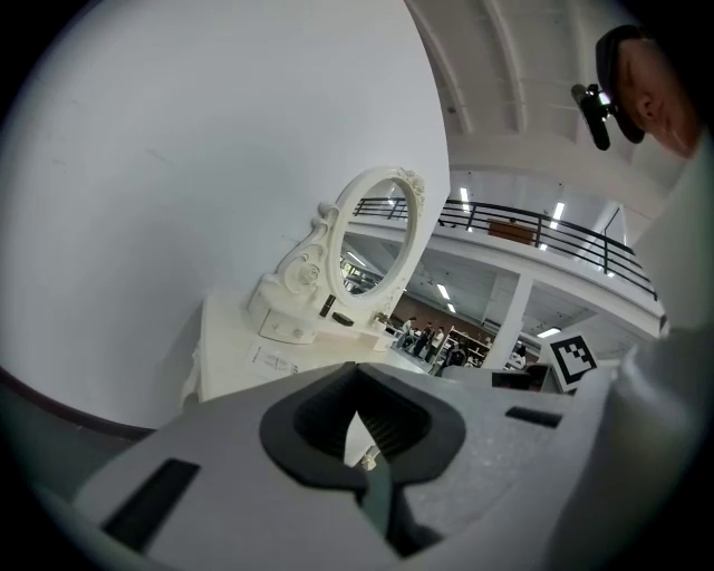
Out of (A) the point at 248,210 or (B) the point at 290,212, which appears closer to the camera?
(A) the point at 248,210

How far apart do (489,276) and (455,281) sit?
1.325 meters

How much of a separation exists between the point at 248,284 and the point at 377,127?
29.69 inches

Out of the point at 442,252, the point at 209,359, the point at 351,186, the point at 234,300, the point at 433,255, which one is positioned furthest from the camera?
the point at 433,255

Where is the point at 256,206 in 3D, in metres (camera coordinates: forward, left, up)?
(0.391, 0.266, 0.204)

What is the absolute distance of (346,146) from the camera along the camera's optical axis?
488mm

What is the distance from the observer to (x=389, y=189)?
0.774m

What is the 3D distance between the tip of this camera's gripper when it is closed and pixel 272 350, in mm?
328

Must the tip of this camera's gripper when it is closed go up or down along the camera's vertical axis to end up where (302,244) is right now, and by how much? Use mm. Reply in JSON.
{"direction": "up", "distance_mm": 172}

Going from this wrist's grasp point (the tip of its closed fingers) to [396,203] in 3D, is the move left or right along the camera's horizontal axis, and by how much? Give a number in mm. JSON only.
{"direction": "right", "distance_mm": 215}

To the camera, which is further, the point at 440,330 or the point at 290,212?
the point at 440,330

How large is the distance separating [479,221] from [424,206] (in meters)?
2.942

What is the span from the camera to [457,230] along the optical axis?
271.2cm

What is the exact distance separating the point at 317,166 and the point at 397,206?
0.542m

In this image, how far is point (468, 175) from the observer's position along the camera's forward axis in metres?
3.745

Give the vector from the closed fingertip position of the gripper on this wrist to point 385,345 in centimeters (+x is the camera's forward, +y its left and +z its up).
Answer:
(72.0, -14.6, -26.9)

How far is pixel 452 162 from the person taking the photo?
3.290 m

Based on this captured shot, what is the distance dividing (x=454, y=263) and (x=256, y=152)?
3603 mm

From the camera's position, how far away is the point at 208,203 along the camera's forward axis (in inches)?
12.10

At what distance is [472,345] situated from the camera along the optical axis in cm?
537.9

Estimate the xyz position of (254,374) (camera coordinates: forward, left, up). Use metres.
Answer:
(0.249, 0.177, -0.161)

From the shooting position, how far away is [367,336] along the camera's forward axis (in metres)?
0.806

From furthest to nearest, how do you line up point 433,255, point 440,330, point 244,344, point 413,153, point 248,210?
1. point 440,330
2. point 433,255
3. point 413,153
4. point 248,210
5. point 244,344

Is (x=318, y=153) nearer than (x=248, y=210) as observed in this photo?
No

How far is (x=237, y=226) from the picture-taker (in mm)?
376

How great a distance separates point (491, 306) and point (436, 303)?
2.083 m

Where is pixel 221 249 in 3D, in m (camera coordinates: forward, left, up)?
(0.365, 0.348, 0.087)
